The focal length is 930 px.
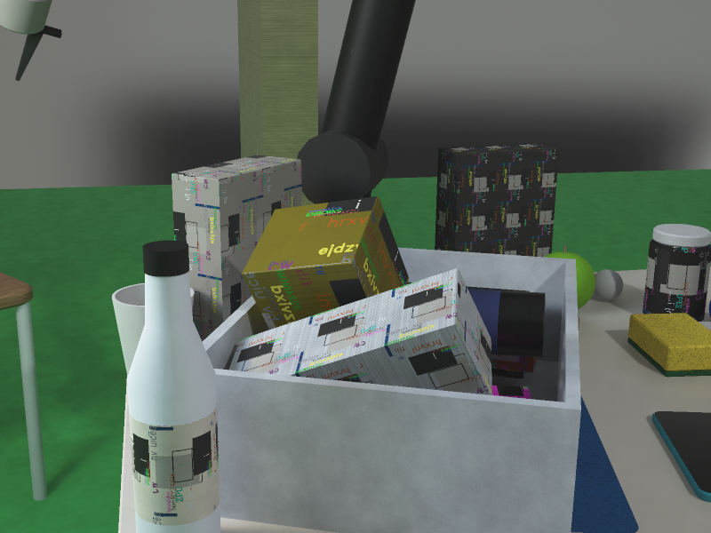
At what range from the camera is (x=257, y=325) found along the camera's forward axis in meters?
0.864

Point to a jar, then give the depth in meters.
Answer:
(678, 270), 1.140 meters

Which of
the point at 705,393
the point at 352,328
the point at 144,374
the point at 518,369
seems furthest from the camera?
the point at 705,393

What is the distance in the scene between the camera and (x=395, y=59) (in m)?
1.116

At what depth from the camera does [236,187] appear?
3.145ft

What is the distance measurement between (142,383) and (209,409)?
49 mm

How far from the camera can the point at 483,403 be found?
2.138ft

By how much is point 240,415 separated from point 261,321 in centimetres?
19.0

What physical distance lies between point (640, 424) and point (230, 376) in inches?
16.75

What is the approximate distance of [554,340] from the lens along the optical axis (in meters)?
1.032

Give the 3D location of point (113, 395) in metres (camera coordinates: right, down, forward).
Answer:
(-0.640, 0.342, 2.454)

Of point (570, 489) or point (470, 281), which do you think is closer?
point (570, 489)

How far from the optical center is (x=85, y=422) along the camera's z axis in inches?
90.49

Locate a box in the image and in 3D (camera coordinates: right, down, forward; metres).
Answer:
(323, 259), at (-0.027, -0.006, 0.773)

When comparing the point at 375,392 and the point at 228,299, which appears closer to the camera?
the point at 375,392

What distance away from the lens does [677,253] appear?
1.135 meters

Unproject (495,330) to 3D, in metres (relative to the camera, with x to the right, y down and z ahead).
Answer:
(0.127, 0.058, 0.840)

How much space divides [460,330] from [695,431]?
1.048 ft

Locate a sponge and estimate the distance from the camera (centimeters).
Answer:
(672, 343), 100.6 centimeters

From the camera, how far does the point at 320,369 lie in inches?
27.76

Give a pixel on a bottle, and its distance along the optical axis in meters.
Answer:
[172,405], 0.615 meters
